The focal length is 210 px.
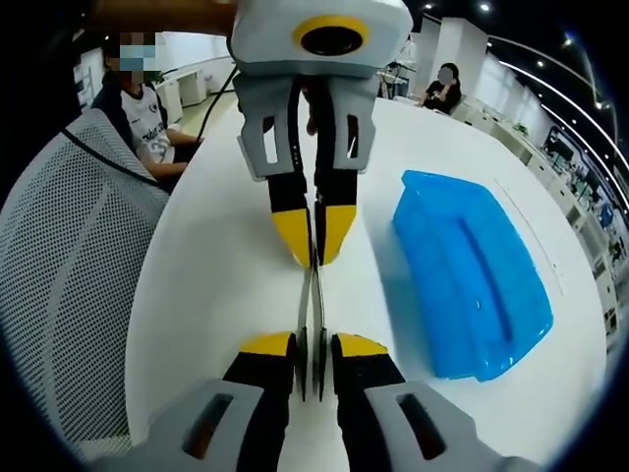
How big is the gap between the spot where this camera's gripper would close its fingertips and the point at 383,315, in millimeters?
45

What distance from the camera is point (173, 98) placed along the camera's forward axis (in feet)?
6.589

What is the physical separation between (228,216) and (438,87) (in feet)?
7.933

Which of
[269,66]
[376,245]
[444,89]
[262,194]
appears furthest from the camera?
[444,89]

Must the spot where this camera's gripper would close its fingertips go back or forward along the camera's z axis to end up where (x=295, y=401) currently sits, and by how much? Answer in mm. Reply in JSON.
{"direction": "back", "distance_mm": 31}

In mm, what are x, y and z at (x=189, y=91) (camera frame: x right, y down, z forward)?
(-2299, -2678, 2490)

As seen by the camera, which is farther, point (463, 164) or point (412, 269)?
point (463, 164)

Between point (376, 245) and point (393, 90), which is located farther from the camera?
point (393, 90)

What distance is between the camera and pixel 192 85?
94.63 inches

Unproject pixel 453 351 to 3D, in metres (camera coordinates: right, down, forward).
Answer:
(0.083, 0.068, 0.093)

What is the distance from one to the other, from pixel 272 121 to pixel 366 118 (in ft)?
0.178

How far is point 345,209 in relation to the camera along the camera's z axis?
0.415ft

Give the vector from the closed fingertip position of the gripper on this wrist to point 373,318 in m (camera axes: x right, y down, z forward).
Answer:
(0.035, -0.008, 0.007)

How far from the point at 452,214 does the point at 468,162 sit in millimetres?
248

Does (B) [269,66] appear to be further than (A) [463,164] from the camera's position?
No

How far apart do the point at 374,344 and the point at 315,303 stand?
0.057 m

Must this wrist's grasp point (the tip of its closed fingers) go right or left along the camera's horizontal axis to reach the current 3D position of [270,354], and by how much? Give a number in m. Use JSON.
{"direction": "left", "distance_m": 0.024}

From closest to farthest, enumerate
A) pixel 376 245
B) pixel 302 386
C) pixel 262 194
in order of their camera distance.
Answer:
1. pixel 302 386
2. pixel 376 245
3. pixel 262 194

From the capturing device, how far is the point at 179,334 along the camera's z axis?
0.109 m

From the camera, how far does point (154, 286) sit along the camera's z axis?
0.414ft

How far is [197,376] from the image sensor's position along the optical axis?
9.4 cm

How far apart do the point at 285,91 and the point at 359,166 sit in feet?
0.202

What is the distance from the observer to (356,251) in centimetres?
16.6

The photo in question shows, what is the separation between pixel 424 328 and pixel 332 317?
0.228 ft

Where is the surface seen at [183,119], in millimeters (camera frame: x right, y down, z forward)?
(-2066, -1874, 2321)

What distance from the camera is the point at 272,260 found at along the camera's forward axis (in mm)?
154

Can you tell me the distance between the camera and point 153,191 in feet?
0.573
